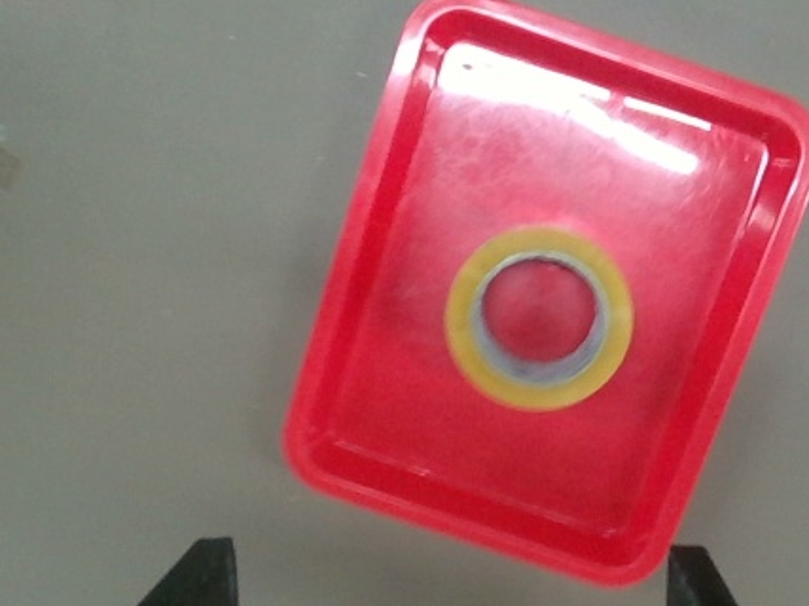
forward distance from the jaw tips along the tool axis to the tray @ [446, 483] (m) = 0.33
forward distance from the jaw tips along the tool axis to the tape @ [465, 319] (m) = 0.32
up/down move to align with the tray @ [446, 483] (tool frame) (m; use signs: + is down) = 0.11
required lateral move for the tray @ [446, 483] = left
